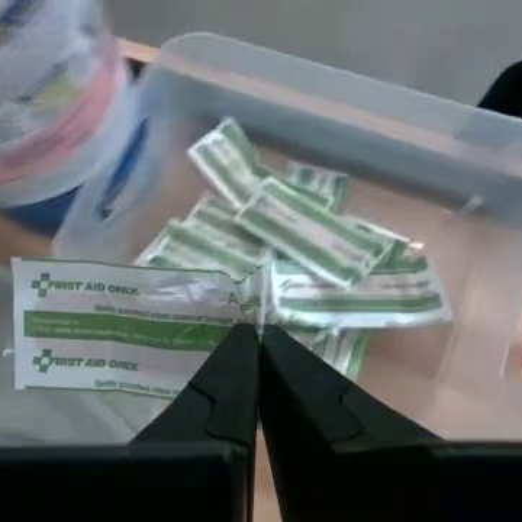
How long is the green-and-white strip located at column 338, row 248 in actual size in mm?
=> 74 mm.
